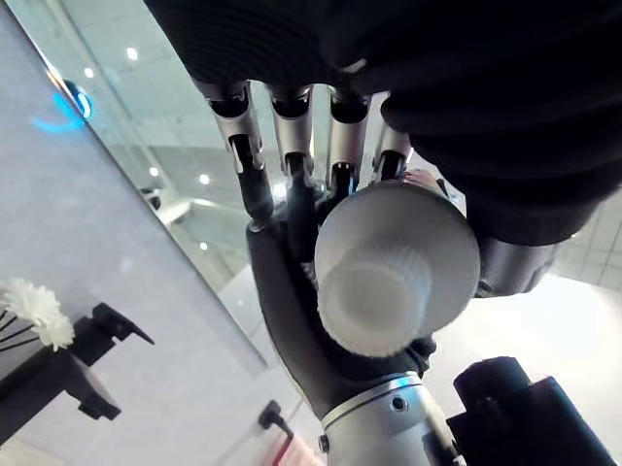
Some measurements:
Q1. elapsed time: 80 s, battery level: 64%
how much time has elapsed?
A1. 80 seconds have elapsed.

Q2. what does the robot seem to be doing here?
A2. it seems to be handling a round white object that looks like a cup or cap.

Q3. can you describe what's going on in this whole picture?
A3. a black and silver robot hand is holding a round white object that looks like a cup or cap, with another dark robotic part filling the top of the view. there's a big mirror on the left reflecting ceiling lights, and white flowers near a black fixture at the lower left. a bit of pink cloth hangs from a dark hook or bar near the bottom.

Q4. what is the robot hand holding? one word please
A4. cup

Q5. Does the gap between the lens and the white cap seen at (394, 267) exceed 0.16 m?
A5. No

